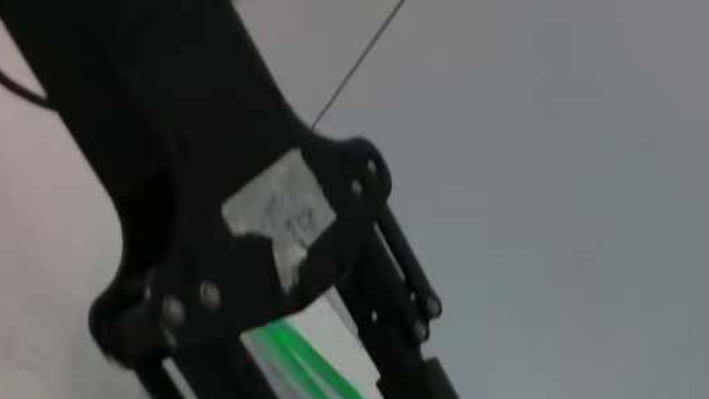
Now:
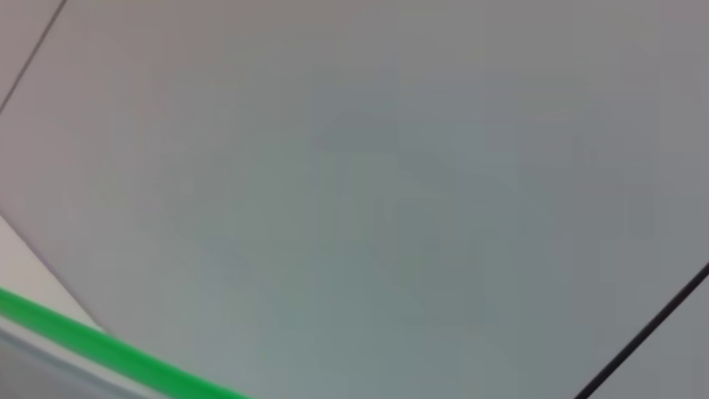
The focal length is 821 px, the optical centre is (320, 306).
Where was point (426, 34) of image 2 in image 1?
out of view
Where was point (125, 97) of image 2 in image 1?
[421, 141]
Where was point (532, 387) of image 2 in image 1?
out of view
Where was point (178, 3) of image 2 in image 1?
[485, 52]
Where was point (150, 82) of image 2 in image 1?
[448, 128]
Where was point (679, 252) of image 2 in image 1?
out of view
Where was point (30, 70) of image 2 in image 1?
[329, 112]
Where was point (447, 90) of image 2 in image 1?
out of view
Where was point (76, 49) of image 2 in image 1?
[376, 94]
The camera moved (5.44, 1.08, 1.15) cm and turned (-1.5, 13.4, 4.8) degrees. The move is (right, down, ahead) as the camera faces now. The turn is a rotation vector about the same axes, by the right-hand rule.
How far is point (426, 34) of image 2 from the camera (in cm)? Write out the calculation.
Match in image 1: out of view, so can't triangulate
Estimated depth ≈ 44.3 cm
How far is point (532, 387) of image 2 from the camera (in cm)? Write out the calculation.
Match in image 1: out of view, so can't triangulate
Estimated depth ≈ 42.0 cm
